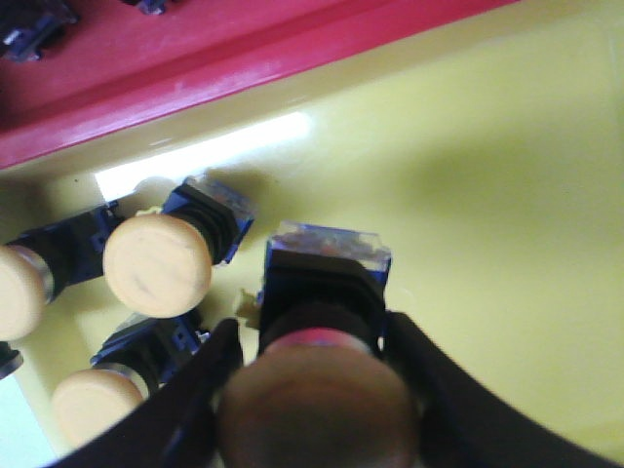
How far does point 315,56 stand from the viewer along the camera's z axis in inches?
7.18

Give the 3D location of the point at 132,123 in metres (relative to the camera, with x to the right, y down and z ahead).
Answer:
(-0.072, -0.041, 0.197)

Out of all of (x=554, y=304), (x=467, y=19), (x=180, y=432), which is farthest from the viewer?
(x=554, y=304)

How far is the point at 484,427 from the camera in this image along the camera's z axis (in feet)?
0.226

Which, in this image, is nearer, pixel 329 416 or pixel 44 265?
pixel 329 416

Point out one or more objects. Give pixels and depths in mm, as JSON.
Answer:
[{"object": "yellow tray", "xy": [507, 195], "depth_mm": 222}, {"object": "yellow button", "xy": [317, 410], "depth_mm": 77}, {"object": "red tray", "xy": [196, 58], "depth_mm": 205}]

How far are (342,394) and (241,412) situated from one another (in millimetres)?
17

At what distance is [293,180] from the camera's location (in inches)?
9.03

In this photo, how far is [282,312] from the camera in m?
0.119

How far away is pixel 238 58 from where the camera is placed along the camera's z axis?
186 mm

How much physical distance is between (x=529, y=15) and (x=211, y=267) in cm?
16.4

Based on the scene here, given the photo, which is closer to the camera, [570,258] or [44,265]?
[44,265]

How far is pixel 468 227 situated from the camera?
0.228 meters

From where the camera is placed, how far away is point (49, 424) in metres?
0.249

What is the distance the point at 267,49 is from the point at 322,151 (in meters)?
0.057

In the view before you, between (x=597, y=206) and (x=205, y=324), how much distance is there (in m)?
0.199

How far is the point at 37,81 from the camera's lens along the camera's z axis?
8.98 inches

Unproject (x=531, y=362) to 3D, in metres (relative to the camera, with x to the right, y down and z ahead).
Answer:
(0.112, 0.070, 0.243)
